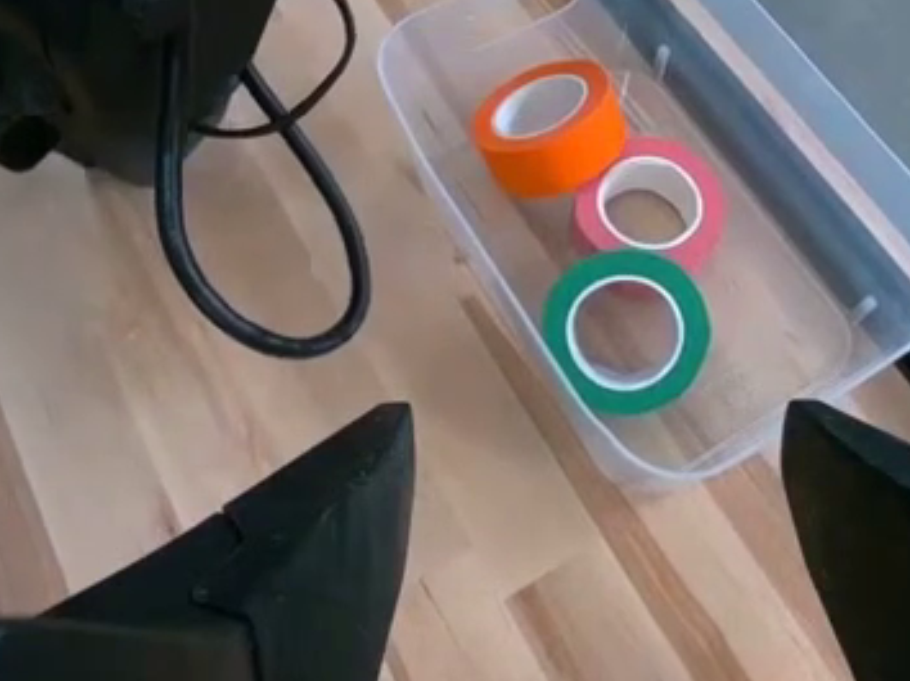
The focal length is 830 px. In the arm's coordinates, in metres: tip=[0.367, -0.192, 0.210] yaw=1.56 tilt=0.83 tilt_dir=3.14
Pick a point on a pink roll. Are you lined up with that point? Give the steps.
Pink roll: pixel (661, 170)
Where the gripper would land if lowered vertically: (570, 611)
Offset right in the image ≈ 0.040 m
Offset up in the image ≈ 0.169 m
Image right, in the arm's axes = (cos(yaw), sin(yaw)) = (cos(1.56), sin(1.56)) = (0.011, 1.000)
Image up, in the arm's axes = (-sin(yaw), cos(yaw)) = (-1.000, 0.011)
Move = offset right × image right + offset up × image up = 0.040 × (0.011, 1.000) + 0.169 × (-1.000, 0.011) = (-0.169, 0.042) m
Goal = tip + move = (0.367, -0.192) + (-0.169, 0.042) = (0.198, -0.150) m
Distance to move = √((-0.169)² + 0.042²) = 0.174 m
Lined up (within 0.02 m)? 0.174 ≥ 0.02, so no
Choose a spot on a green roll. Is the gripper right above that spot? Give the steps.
Green roll: pixel (623, 394)
Where the gripper would land if lowered vertically: (570, 611)
Offset right in the image ≈ 0.019 m
Offset up in the image ≈ 0.071 m
Image right, in the arm's axes = (cos(yaw), sin(yaw)) = (cos(1.56), sin(1.56)) = (0.011, 1.000)
Image up, in the arm's axes = (-sin(yaw), cos(yaw)) = (-1.000, 0.011)
Move = offset right × image right + offset up × image up = 0.019 × (0.011, 1.000) + 0.071 × (-1.000, 0.011) = (-0.071, 0.020) m
Goal = tip + move = (0.367, -0.192) + (-0.071, 0.020) = (0.296, -0.172) m
Distance to move = √((-0.071)² + 0.020²) = 0.074 m
Lined up (within 0.02 m)? 0.074 ≥ 0.02, so no
